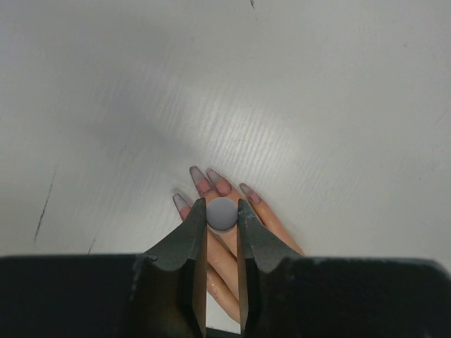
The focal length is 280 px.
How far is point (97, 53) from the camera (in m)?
0.184
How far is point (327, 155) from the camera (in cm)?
23.6
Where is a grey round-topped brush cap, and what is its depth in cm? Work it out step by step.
Location: (221, 209)
Edges: (221, 197), (221, 232)
Span in pixels = 232 - 197 = 35 px
Real span ≈ 1.6 cm
Distance from the camera = focal length * real span / span in pixels = 280 * 1.6 / 35 = 12.8 cm
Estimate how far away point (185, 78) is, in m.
0.199
